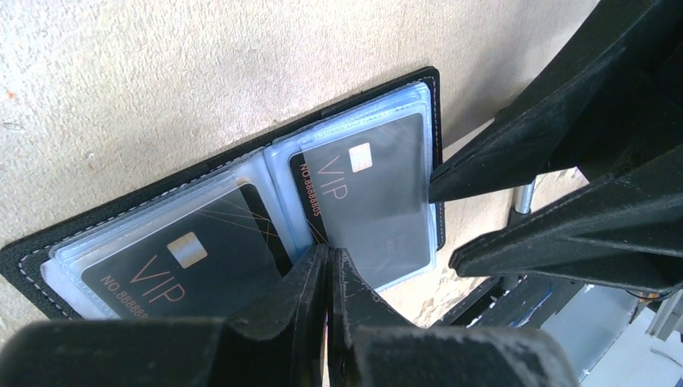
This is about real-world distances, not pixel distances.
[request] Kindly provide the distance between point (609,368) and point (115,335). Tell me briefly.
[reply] The distance of point (609,368) from point (115,335) is about 317 cm.
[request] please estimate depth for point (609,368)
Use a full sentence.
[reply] From the viewpoint of this photo, point (609,368) is 235 cm away.
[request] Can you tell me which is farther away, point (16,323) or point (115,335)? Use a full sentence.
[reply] Of point (16,323) and point (115,335), the camera is farther from point (16,323).
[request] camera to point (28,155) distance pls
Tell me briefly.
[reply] The image puts point (28,155) at a depth of 9 cm.
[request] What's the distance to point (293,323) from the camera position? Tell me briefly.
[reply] From the lens, point (293,323) is about 7 cm away.
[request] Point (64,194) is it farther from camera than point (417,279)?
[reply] No.
